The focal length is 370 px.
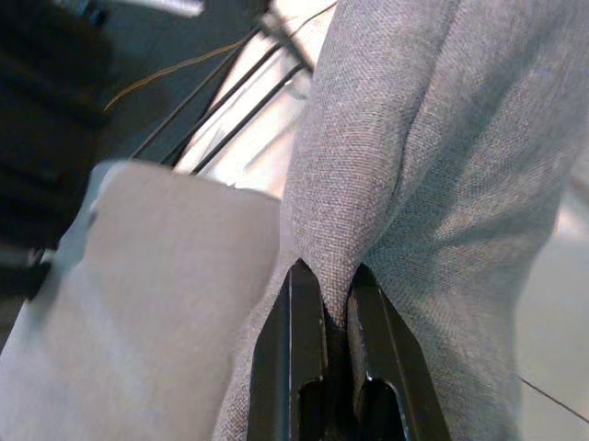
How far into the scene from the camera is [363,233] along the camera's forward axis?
8.9 centimetres

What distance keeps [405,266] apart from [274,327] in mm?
52

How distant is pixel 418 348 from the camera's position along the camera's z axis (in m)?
0.072

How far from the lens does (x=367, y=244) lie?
9.0cm

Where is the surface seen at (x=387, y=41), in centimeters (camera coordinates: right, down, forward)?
(2.5, -4.8, 10.1)

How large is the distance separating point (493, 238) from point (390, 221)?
49 millimetres

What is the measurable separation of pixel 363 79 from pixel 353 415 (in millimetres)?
81

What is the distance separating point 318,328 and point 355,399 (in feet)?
0.048

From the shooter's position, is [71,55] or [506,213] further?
[71,55]

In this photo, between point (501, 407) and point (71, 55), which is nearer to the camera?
point (501, 407)

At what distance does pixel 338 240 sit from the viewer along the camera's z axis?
88 millimetres

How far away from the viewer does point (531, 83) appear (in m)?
0.115

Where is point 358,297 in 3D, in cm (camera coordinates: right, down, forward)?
(1.4, 1.7, 8.1)

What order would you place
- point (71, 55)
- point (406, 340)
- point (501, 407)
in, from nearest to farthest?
point (406, 340), point (501, 407), point (71, 55)

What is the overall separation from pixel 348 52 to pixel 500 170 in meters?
0.060

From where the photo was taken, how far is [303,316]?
0.075 meters

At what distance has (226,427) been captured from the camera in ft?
0.272

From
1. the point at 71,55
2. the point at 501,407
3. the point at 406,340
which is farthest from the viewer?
the point at 71,55

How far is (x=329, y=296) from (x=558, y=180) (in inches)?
3.88

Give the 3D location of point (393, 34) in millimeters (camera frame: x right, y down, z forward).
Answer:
(27, -50, 101)

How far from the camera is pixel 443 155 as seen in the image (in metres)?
0.105

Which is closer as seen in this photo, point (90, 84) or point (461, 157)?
point (461, 157)

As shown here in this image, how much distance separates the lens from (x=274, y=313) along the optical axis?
0.251 ft
